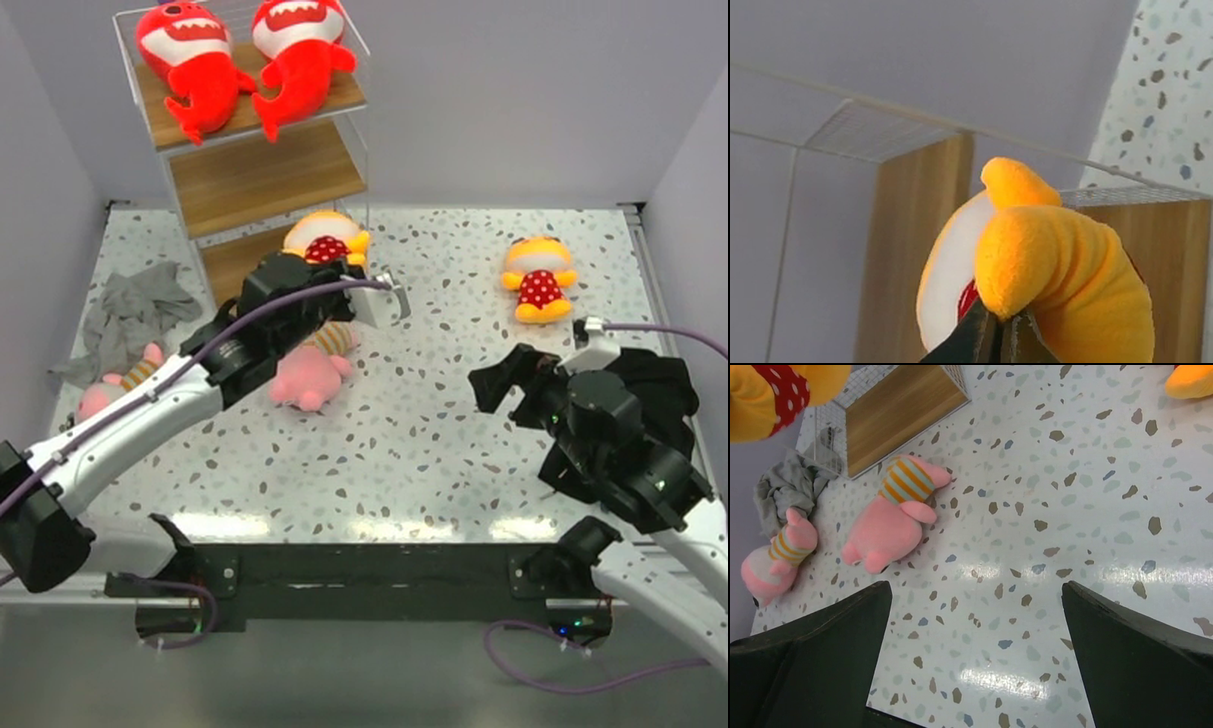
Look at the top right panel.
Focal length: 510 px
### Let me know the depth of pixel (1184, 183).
46.4 centimetres.

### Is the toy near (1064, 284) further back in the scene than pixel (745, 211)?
no

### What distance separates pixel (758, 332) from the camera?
I'd estimate 51.7 centimetres.

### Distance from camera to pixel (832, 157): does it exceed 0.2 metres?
yes

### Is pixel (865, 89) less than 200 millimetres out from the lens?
no

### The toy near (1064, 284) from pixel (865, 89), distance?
It's about 41.3 centimetres.

